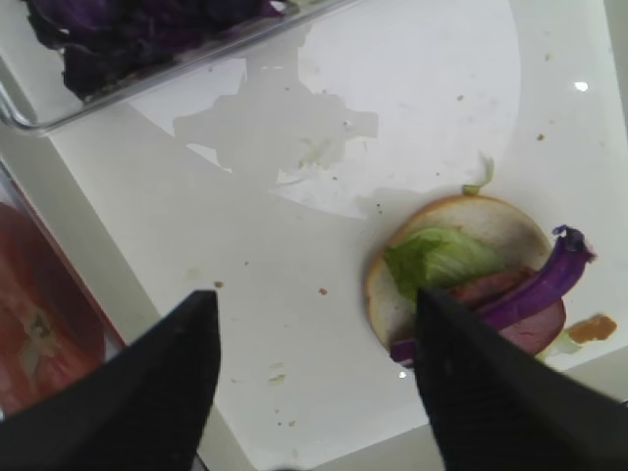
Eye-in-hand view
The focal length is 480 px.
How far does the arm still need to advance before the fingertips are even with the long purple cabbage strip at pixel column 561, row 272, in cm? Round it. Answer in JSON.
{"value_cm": 6}
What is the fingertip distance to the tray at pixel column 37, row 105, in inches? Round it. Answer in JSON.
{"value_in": 6}
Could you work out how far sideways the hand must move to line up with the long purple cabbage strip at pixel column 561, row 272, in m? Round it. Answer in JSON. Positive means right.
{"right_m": 0.10}
